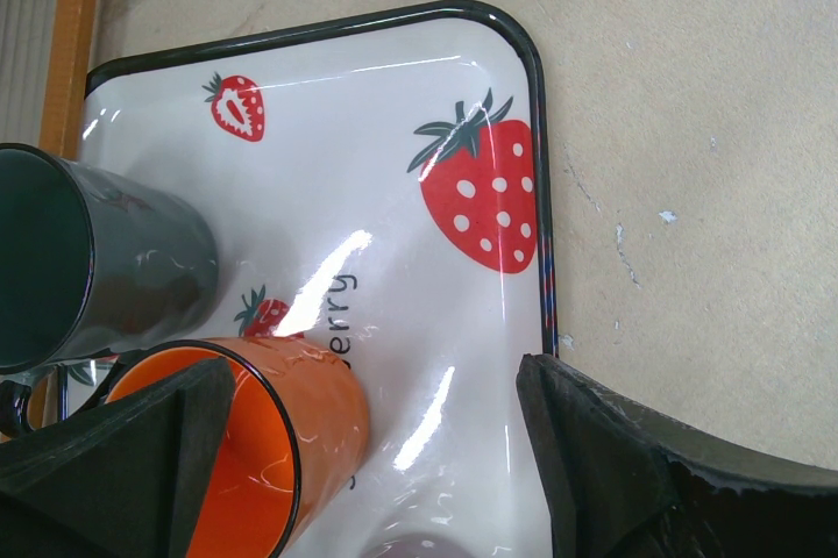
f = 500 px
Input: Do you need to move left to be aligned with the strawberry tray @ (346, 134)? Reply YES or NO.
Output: YES.
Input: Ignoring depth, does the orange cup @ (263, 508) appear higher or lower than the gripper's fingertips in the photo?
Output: In the photo, the orange cup @ (263, 508) appears lower than the gripper's fingertips.
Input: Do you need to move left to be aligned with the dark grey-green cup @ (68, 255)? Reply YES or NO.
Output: YES.
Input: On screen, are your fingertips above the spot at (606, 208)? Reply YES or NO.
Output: NO.
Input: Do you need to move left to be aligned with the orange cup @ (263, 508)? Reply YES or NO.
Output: YES.
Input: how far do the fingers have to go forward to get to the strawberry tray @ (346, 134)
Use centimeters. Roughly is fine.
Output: 15 cm from the fingertips.
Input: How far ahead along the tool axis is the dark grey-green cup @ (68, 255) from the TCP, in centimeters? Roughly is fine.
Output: Around 10 cm to go.
